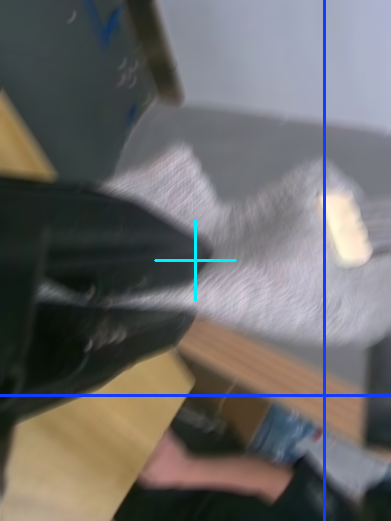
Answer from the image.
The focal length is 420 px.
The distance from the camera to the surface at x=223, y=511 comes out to 87 cm.
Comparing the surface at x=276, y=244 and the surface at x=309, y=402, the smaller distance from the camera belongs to the surface at x=276, y=244.
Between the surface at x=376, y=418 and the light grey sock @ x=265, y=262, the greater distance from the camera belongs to the surface at x=376, y=418.
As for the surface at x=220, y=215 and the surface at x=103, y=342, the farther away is the surface at x=220, y=215.
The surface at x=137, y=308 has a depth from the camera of 8 cm.
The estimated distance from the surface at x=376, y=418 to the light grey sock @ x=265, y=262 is 9 cm.
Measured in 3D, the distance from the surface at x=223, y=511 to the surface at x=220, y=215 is 93 cm.
